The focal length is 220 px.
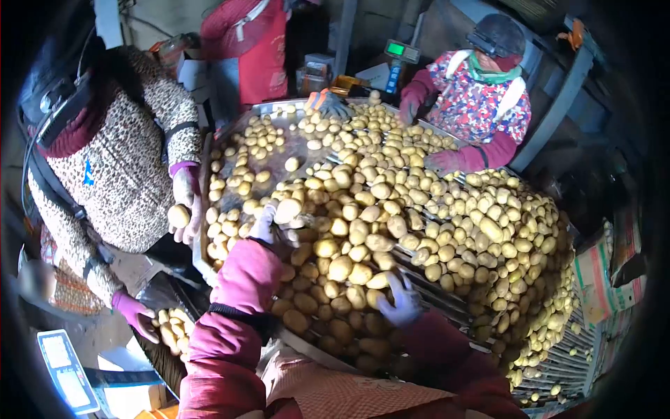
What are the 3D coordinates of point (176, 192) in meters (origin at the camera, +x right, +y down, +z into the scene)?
(-0.322, -0.030, 0.374)

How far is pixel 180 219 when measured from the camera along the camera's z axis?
0.360 m

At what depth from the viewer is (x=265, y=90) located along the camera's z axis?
3.453 feet

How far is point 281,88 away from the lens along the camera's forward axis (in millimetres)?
1160

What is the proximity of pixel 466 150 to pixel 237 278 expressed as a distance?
826 millimetres

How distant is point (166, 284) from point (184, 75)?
1.909 metres

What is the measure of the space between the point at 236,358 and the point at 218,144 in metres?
0.714

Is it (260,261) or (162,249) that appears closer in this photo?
(260,261)

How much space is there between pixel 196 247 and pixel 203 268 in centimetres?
6.3

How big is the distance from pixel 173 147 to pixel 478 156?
973mm

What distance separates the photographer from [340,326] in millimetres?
401

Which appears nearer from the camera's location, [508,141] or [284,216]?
[284,216]

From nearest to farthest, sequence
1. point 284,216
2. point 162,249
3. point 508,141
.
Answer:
point 284,216, point 508,141, point 162,249

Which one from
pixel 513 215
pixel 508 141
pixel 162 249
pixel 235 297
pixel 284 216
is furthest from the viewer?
pixel 162 249

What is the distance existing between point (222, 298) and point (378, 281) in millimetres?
330

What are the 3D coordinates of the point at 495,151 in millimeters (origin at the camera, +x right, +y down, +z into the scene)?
(646, -210, 622)

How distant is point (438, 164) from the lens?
68.2cm

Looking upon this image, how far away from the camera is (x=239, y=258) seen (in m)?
0.309

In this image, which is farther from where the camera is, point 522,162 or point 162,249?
point 522,162

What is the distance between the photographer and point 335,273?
17.41 inches

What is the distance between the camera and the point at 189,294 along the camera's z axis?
1.826 feet

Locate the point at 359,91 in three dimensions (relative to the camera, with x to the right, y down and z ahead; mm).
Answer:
(222, -818, 1376)

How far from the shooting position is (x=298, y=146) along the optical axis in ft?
2.431
